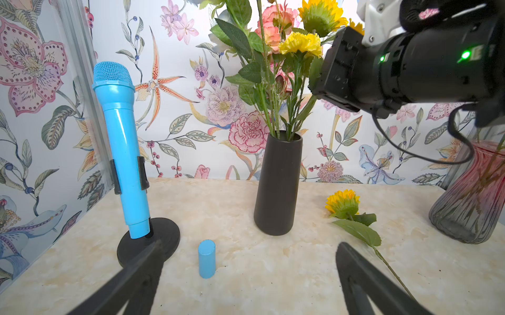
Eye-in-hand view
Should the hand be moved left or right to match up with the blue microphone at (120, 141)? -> For the blue microphone at (120, 141), it's left.
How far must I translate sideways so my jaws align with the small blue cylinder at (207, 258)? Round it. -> Probably 0.07 meters to the left.
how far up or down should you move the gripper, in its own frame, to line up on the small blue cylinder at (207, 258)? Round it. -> Target offset 0.19 meters down.
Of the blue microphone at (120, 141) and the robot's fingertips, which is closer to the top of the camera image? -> The blue microphone at (120, 141) is closer to the top edge than the robot's fingertips.
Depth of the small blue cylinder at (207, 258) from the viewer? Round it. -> Maybe 0.29 meters.
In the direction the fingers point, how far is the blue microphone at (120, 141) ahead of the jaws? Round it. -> About 0.16 meters.
